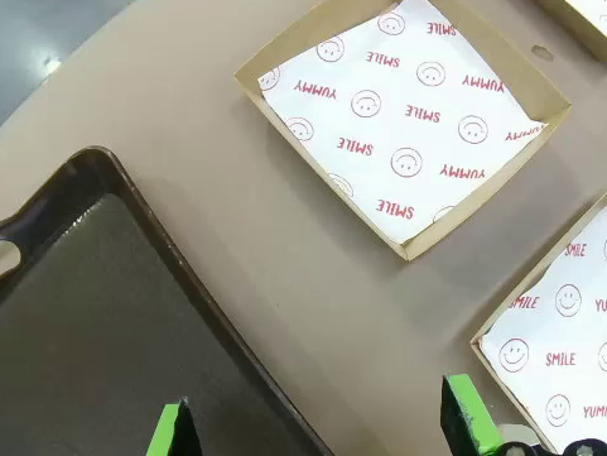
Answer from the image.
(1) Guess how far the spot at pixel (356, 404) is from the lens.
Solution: 23.1 cm
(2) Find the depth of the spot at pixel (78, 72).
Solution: 30.3 cm
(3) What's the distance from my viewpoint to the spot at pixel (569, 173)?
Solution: 23.9 cm
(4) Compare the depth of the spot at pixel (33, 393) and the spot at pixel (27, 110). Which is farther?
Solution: The spot at pixel (27, 110)
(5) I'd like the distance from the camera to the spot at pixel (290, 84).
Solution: 27.3 cm
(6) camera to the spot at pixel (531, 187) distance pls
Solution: 24.1 cm
